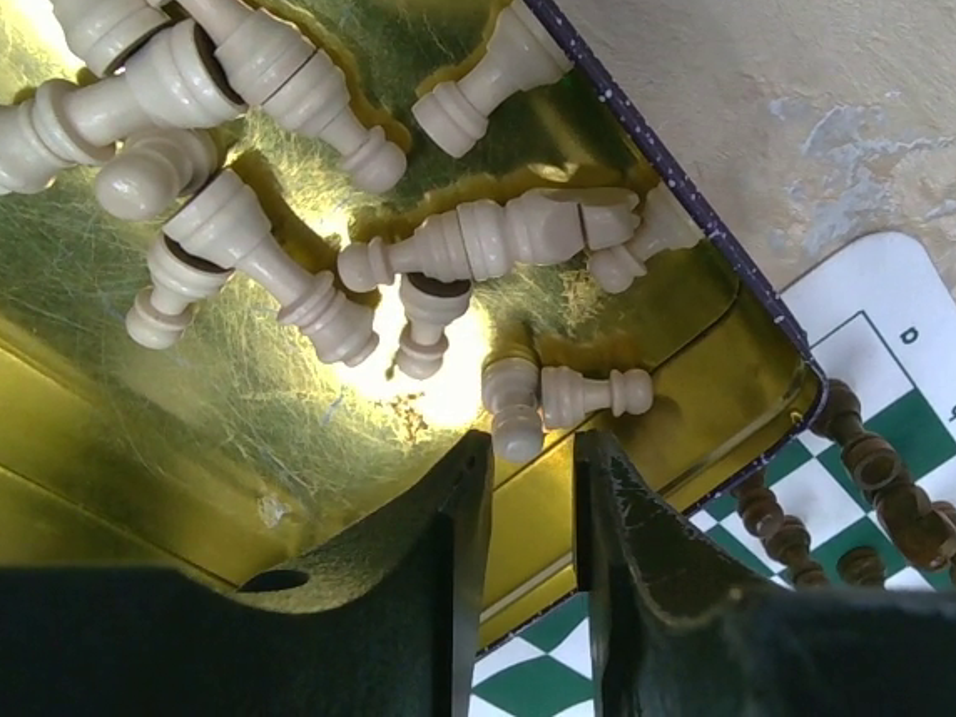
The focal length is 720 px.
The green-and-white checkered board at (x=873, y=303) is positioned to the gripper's right.
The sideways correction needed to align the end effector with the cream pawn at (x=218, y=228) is 0.063 metres left.
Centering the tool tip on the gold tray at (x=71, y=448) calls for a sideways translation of 0.118 metres left.
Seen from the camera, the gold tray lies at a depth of 0.175 metres.
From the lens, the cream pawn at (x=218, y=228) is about 0.140 metres away.
